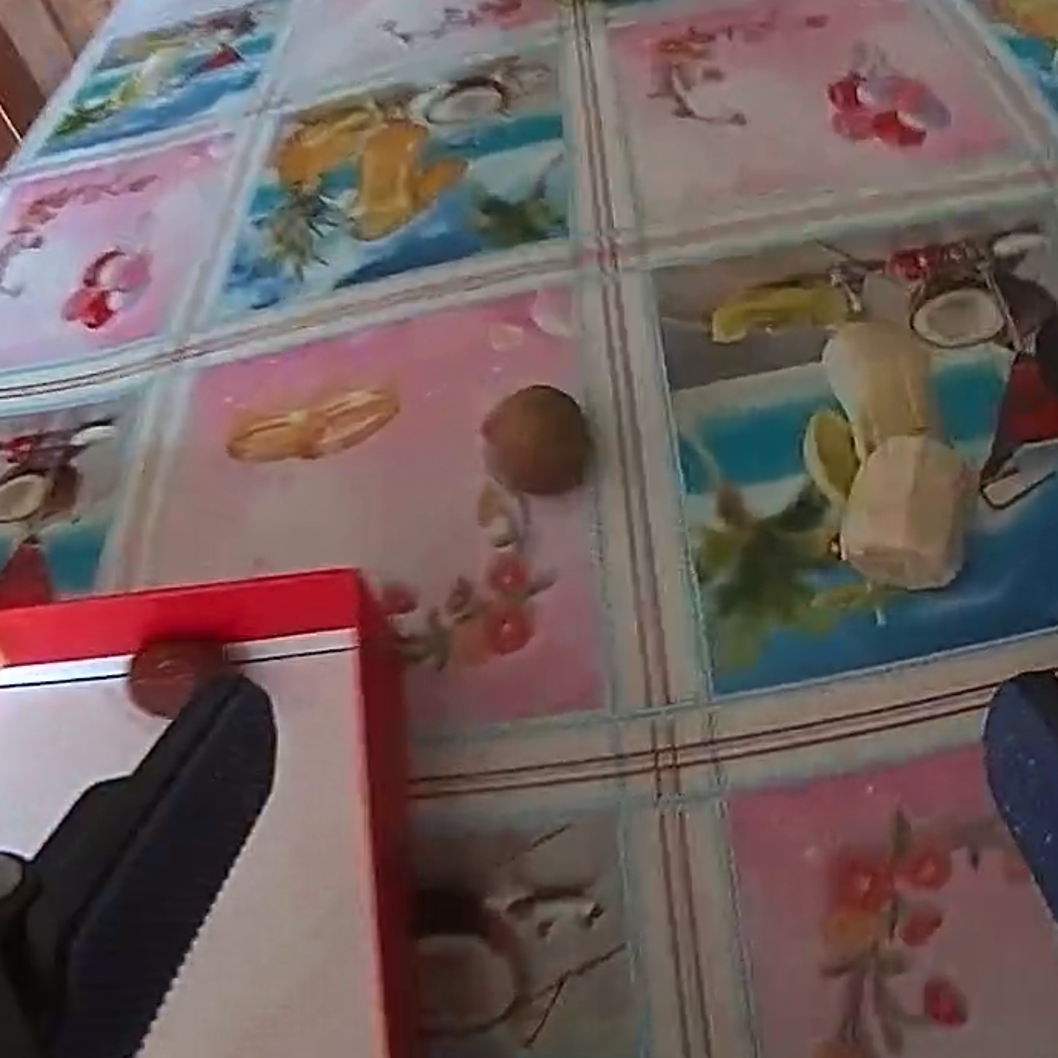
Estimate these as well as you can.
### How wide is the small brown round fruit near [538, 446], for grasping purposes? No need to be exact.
Approximately 25 mm.

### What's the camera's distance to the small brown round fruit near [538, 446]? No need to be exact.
Approximately 218 mm.

